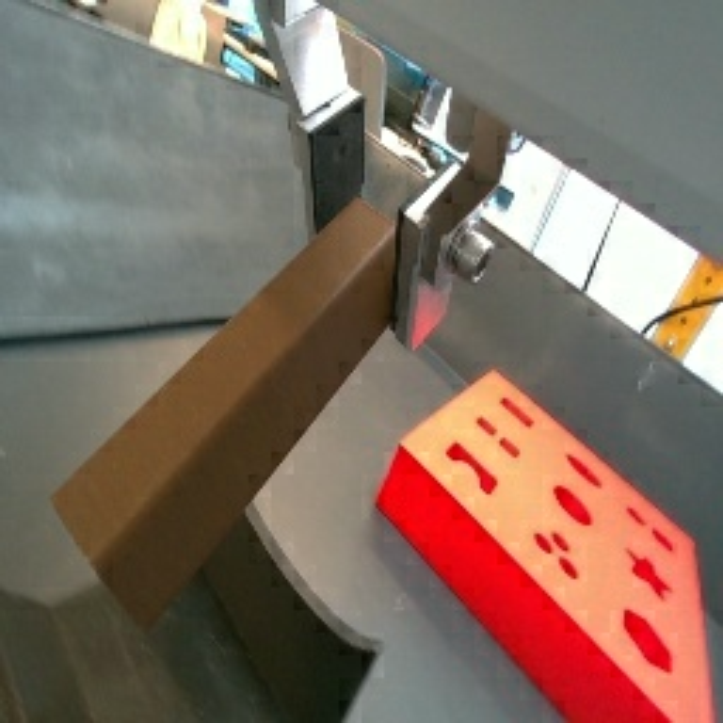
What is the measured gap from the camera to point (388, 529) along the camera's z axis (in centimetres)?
34.1

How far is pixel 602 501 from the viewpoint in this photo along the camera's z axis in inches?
15.95

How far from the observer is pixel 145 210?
0.39 metres

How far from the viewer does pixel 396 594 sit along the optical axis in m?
0.30

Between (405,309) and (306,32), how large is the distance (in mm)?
65

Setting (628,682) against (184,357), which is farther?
(184,357)

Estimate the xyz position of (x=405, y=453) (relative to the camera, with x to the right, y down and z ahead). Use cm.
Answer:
(3.9, 5.2, 33.2)

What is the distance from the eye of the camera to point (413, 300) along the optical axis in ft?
0.43

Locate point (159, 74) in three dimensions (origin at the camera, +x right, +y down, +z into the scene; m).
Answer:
(-0.187, -0.207, 0.421)

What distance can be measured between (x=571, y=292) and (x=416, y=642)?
15.16 inches

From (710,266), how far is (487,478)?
0.36 m

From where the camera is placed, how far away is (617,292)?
2.23 metres

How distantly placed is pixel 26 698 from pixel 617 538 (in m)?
0.40

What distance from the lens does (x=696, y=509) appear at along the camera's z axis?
17.96 inches

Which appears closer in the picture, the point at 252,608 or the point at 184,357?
the point at 252,608

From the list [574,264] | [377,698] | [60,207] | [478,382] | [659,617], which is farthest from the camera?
[574,264]

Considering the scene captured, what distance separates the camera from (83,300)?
34.0 cm

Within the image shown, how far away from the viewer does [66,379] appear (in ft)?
1.00

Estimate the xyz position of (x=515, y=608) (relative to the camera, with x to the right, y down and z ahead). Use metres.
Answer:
(0.111, 0.127, 0.300)

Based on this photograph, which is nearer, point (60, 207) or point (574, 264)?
point (60, 207)

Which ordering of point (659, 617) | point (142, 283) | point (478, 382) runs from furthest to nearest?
point (478, 382)
point (142, 283)
point (659, 617)

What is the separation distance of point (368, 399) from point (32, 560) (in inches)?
11.86

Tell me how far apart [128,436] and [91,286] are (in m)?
0.30
